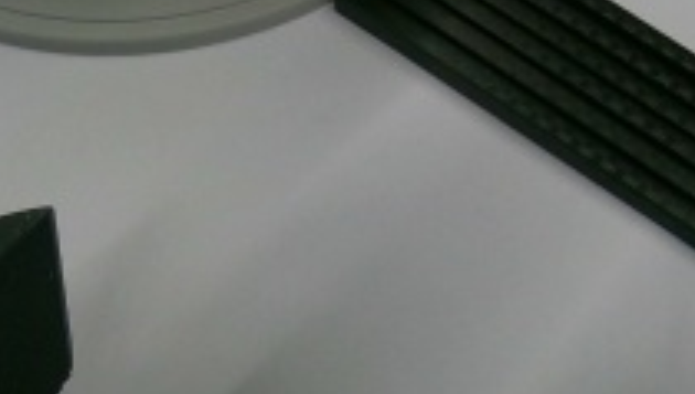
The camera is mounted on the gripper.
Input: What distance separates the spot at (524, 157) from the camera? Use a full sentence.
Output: The spot at (524, 157) appears at a camera distance of 5.6 inches.
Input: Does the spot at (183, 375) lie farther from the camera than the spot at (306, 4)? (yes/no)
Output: no
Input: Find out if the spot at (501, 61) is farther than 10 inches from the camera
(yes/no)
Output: no
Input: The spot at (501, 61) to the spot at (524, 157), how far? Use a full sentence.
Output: The actual distance between the spot at (501, 61) and the spot at (524, 157) is close to 0.8 inches.
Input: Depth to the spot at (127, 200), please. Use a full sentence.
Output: The spot at (127, 200) has a depth from the camera of 5.3 inches.
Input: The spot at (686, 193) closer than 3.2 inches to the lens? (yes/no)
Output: no
